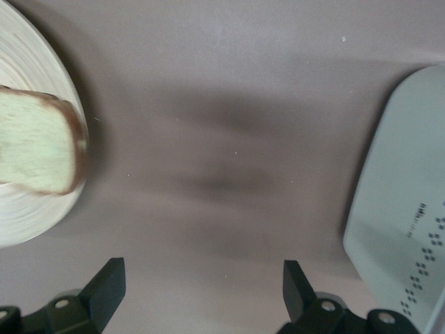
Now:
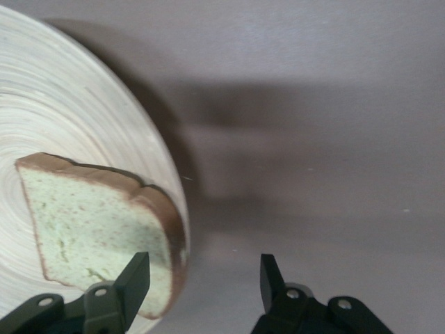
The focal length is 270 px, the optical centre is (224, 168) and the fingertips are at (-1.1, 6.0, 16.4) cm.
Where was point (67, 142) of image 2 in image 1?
[2, 77]
